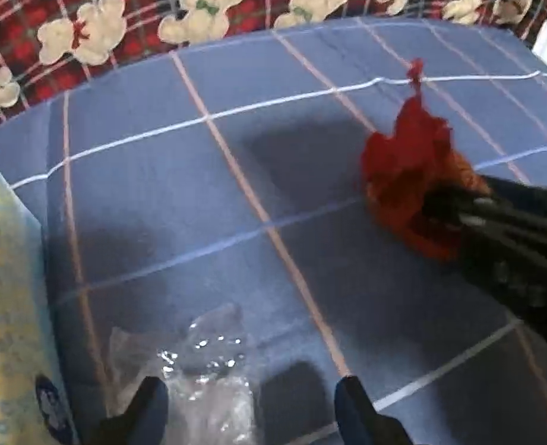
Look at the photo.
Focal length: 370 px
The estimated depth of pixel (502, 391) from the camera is 13 centimeters.
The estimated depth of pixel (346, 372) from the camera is 13 centimeters.
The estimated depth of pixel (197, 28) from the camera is 28 centimeters.
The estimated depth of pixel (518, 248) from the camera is 8 centimeters.
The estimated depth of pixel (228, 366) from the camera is 13 centimeters.
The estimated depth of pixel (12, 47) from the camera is 20 centimeters.
